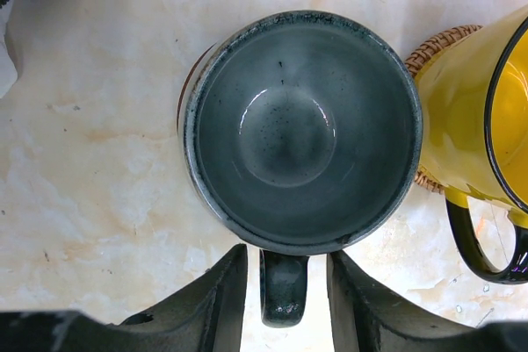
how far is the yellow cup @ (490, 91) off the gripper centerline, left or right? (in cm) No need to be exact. 7cm right.
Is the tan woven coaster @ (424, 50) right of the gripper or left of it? Right.
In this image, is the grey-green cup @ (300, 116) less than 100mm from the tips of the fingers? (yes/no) Yes.
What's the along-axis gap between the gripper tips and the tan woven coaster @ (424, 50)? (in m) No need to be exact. ~0.12m.
